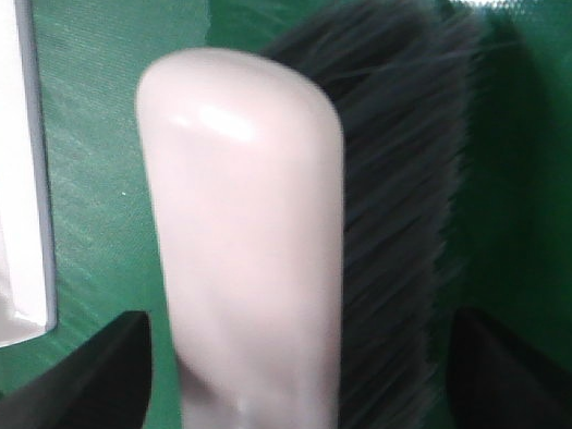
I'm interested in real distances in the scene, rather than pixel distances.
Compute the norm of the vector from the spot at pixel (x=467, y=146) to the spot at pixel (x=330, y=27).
0.039 m

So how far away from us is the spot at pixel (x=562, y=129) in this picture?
0.103 m

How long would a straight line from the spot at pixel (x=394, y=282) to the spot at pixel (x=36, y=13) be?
0.140 m

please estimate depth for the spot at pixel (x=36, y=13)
0.174 m

